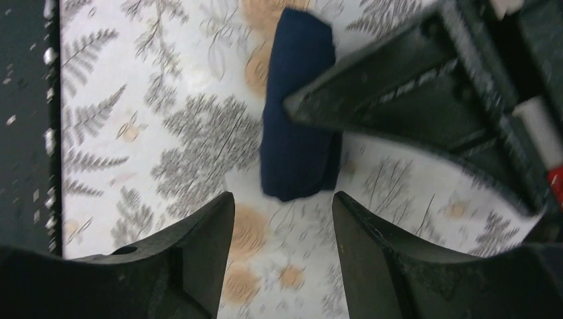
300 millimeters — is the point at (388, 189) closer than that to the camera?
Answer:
Yep
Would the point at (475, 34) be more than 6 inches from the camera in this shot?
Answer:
Nope
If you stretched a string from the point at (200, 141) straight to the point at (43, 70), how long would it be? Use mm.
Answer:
93 millimeters
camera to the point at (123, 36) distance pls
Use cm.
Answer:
16.0 centimeters
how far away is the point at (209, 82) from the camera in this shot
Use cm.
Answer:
17.1 centimeters
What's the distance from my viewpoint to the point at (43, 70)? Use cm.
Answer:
15.8 centimeters
